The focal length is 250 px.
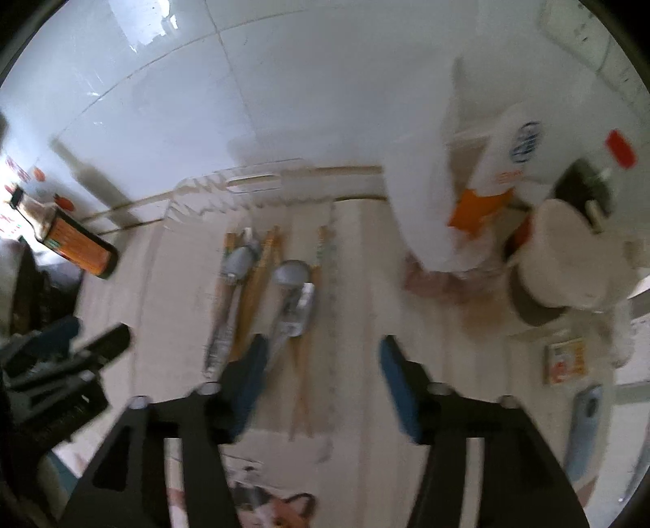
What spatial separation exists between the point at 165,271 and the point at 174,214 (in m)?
0.09

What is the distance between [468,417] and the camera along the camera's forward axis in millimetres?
63

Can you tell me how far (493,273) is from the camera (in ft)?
0.73

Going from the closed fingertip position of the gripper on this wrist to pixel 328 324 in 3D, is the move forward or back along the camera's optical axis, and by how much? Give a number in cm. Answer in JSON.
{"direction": "forward", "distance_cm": 12.5}

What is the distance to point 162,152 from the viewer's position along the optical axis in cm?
22.1

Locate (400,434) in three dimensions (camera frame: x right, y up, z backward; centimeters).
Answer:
(7.5, -15.9, -20.8)

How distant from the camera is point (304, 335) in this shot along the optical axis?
0.25 metres

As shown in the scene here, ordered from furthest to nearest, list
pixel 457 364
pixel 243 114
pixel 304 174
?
pixel 304 174 > pixel 457 364 > pixel 243 114

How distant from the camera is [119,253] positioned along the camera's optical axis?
32.3cm

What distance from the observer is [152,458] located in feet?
0.15

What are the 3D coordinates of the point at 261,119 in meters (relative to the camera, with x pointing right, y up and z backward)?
(-0.061, 0.150, -0.200)

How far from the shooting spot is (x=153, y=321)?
0.900 feet

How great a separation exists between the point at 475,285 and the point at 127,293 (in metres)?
0.46

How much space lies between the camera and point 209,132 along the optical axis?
20.7 centimetres

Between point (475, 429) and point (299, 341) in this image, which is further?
point (299, 341)

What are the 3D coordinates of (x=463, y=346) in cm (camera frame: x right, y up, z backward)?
(14.7, -7.5, -23.2)

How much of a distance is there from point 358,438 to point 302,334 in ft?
0.40

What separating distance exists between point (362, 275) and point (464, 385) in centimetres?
16.5

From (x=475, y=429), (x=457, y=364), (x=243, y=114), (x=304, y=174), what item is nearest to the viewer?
(x=475, y=429)

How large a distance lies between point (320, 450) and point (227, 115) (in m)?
0.34

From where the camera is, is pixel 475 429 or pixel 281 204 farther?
pixel 281 204

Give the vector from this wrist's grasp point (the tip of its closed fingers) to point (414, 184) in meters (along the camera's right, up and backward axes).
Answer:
(0.067, 0.106, -0.044)

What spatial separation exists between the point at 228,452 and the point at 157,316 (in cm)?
19.4

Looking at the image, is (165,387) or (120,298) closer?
(165,387)

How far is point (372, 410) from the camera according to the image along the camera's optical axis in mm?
221

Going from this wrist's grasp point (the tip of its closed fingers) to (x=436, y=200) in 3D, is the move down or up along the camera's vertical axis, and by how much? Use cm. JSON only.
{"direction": "up", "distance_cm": 9.2}

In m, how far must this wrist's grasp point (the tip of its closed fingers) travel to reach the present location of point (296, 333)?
0.13
